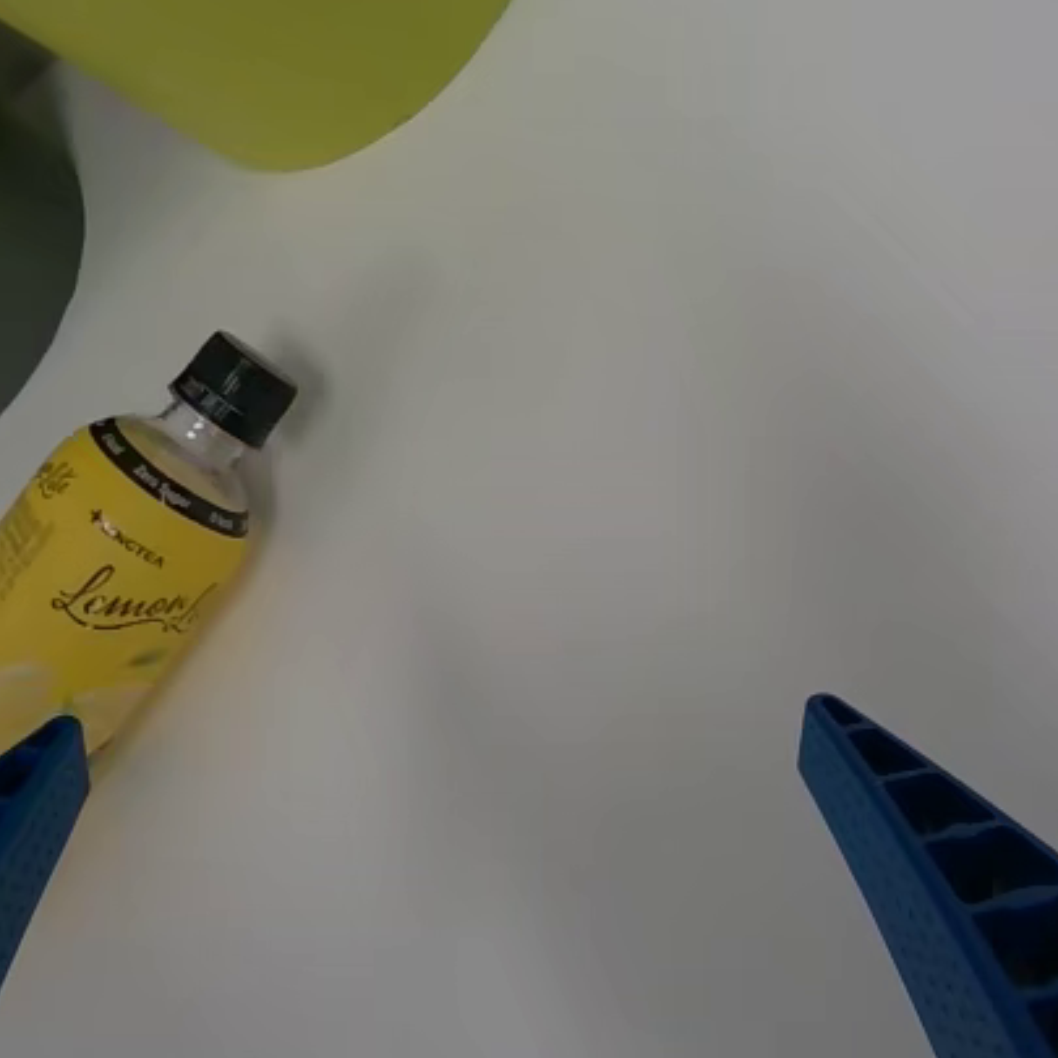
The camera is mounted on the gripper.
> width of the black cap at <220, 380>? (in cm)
Probably around 2.9cm.
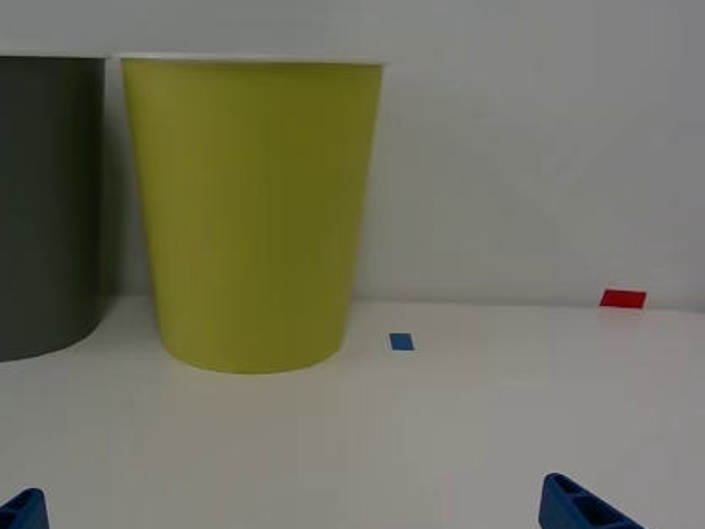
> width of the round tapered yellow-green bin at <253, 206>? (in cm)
Probably around 16.2cm.
